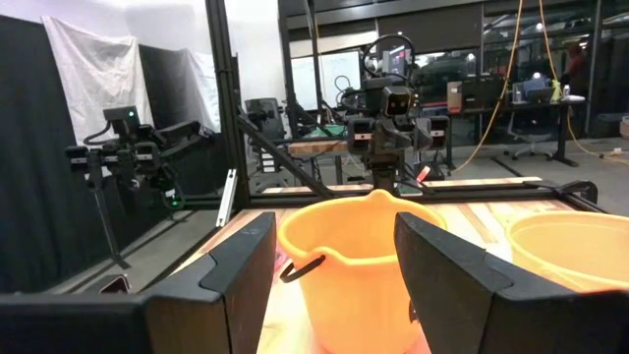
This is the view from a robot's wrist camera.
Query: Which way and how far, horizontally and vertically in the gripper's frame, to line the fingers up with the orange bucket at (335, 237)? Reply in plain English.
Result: Move 0.7 inches to the right and 6.1 inches down.
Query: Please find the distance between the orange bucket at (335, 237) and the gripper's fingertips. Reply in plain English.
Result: The orange bucket at (335, 237) is 11.6 inches away.
